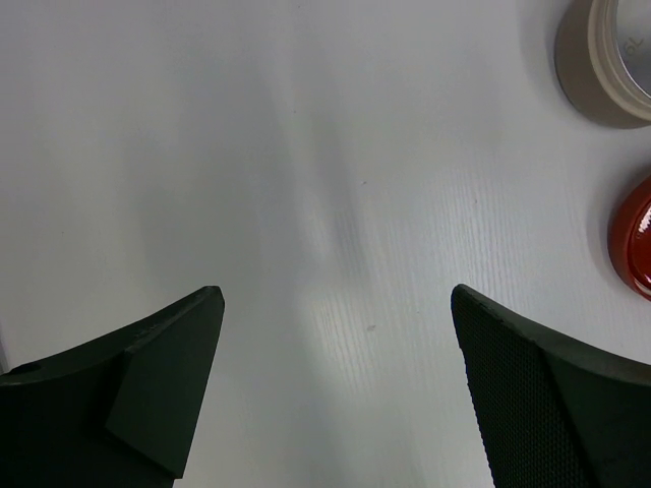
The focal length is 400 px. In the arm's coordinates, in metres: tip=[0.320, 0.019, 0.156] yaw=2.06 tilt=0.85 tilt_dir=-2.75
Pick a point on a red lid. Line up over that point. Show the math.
Red lid: pixel (629, 239)
Where the gripper would land: (314, 266)
Error right in the image ≈ 0.235 m
Error up in the image ≈ 0.019 m
Image right, in the arm's axes = (cos(yaw), sin(yaw)) = (cos(2.06), sin(2.06)) = (-0.470, 0.883)
Image up, in the arm's axes = (-sin(yaw), cos(yaw)) = (-0.883, -0.470)
Move = error right × image right + error up × image up = 0.235 × (-0.470, 0.883) + 0.019 × (-0.883, -0.470) = (-0.127, 0.199) m
Target = tip + move = (0.320, 0.019) + (-0.127, 0.199) = (0.193, 0.218) m
Length of the move = √((-0.127)² + 0.199²) = 0.236 m
Lined up to begin with (within 0.02 m)? 0.236 ≥ 0.02, so no
